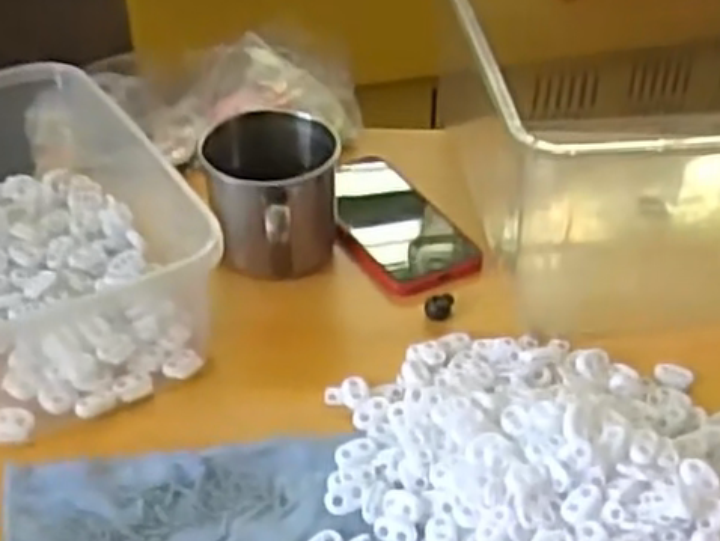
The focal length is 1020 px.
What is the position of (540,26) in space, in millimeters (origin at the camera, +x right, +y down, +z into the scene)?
(231, -310, 1335)

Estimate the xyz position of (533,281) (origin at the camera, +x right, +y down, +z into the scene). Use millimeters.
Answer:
(104, 7, 609)

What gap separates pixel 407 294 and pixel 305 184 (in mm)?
92

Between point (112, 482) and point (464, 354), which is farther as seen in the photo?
point (464, 354)

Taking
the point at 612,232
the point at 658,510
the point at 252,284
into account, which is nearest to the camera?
the point at 658,510

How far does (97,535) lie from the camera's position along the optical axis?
486mm

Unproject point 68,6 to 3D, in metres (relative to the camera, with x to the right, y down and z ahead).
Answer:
(-0.699, -0.629, 2.554)

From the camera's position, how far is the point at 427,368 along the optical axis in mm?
574

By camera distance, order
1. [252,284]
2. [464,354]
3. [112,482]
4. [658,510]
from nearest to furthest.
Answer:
[658,510]
[112,482]
[464,354]
[252,284]

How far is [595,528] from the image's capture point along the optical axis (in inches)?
17.99

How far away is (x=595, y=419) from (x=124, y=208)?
328 mm

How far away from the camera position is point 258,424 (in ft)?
1.813

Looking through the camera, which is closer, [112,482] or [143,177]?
[112,482]

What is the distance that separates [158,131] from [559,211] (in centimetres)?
29.2

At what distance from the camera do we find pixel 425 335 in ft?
2.026

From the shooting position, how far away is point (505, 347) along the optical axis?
584mm

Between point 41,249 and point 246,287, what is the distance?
0.411 feet

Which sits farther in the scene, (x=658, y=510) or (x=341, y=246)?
(x=341, y=246)

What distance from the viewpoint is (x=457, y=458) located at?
19.55 inches

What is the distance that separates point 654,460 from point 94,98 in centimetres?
40.5

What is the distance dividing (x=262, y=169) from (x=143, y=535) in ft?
0.822

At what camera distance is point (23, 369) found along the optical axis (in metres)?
0.562

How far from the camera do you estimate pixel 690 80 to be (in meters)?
1.583
